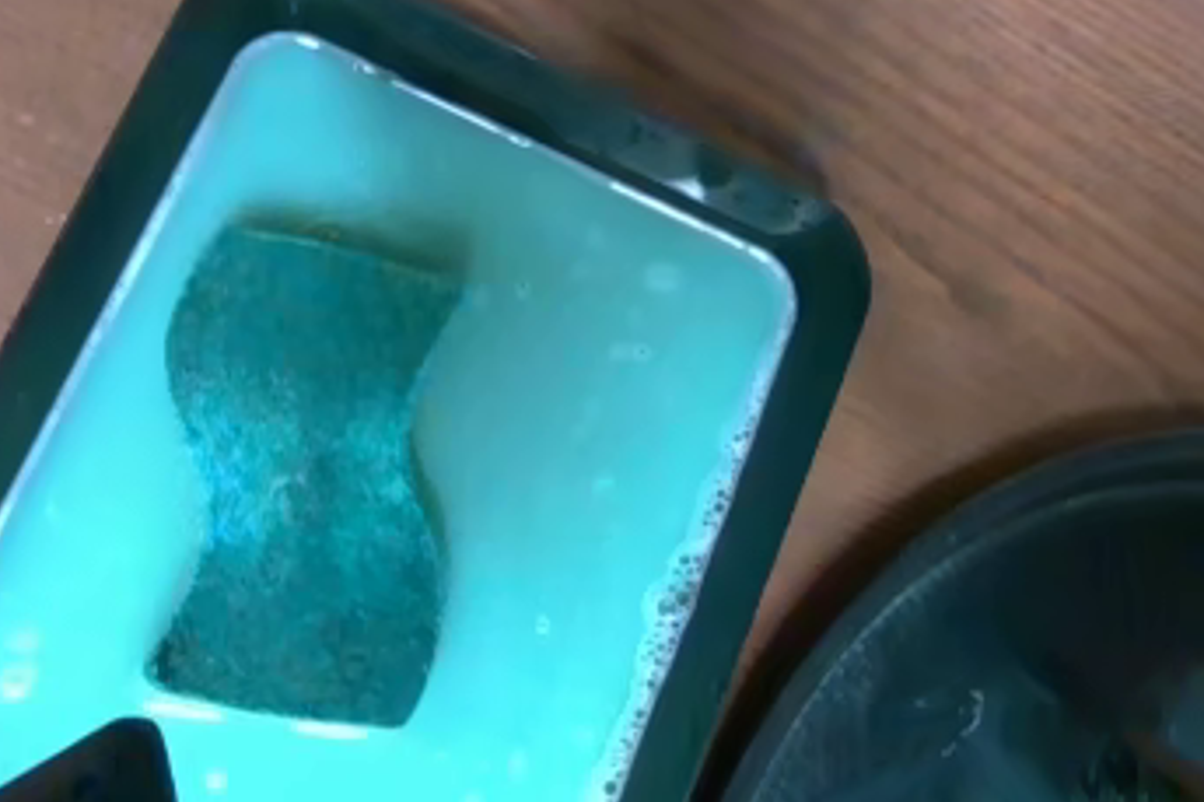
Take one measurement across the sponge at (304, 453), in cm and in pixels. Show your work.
True span ≈ 11.5 cm
Opposite edges: (287, 715), (318, 240)
Span in the image = √((318 - 287)² + (715 - 240)²) = 476 px
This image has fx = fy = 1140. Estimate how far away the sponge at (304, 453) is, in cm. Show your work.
Depth = focal length · true span / span in the image = 1140 · 11.5 / 476 = 27.5 cm
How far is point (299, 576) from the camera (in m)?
0.273
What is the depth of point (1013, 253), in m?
0.361
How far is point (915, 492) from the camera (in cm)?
34.3
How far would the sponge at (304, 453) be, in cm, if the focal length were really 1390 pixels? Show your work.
Depth = focal length · true span / span in the image = 1390 · 11.5 / 476 = 33.6 cm
